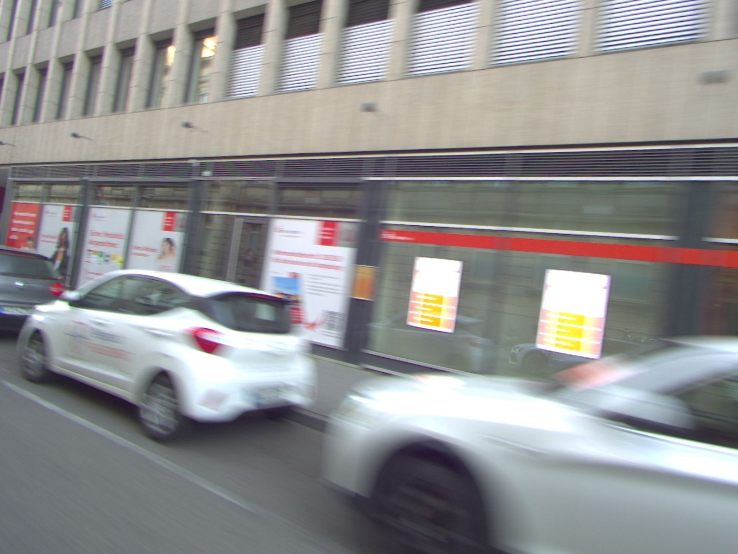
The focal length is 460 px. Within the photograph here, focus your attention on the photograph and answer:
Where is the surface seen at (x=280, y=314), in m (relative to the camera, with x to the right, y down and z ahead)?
(-0.99, 0.41, 5.13)

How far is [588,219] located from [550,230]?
87 cm

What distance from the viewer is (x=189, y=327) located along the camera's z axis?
4.20 metres

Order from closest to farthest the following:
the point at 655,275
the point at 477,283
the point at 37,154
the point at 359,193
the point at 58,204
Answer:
1. the point at 655,275
2. the point at 477,283
3. the point at 359,193
4. the point at 37,154
5. the point at 58,204

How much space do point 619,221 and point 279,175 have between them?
671cm

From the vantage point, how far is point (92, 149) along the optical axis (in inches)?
552

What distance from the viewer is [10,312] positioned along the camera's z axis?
7.17 m

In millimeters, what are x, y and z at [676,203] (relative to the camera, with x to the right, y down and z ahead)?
(4212, -971, 6129)

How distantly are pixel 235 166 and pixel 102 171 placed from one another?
562cm

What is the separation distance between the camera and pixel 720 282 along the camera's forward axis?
6.13 m

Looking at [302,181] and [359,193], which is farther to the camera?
[359,193]

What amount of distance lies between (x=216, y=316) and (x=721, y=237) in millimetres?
6517

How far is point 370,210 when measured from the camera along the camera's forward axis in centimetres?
877

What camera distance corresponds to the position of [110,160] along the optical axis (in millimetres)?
13459

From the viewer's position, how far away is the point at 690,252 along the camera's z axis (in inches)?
236

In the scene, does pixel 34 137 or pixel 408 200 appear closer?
pixel 408 200

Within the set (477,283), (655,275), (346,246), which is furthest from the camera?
(346,246)

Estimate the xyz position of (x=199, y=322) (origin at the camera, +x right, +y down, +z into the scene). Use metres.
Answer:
(-1.56, 0.40, 4.24)

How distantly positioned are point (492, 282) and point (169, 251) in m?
8.25

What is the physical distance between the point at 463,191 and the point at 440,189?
0.42 m

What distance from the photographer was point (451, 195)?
28.4 ft

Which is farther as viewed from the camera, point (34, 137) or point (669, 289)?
point (34, 137)

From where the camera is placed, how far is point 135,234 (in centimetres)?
1263
